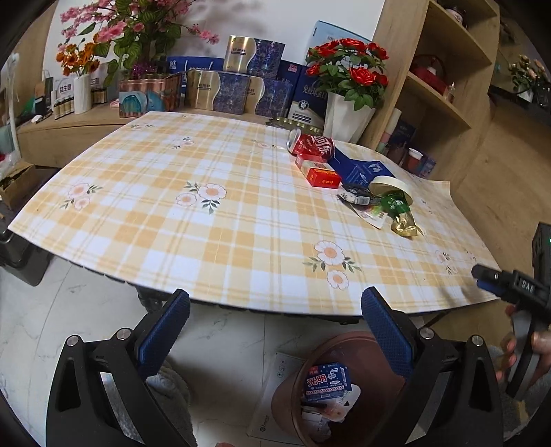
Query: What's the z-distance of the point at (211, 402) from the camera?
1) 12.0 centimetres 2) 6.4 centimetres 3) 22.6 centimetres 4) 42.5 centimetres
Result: 4)
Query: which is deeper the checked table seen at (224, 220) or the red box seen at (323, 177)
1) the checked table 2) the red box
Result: 2)
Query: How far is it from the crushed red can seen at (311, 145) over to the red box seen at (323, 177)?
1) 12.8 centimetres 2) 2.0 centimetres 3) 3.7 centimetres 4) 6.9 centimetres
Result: 1)
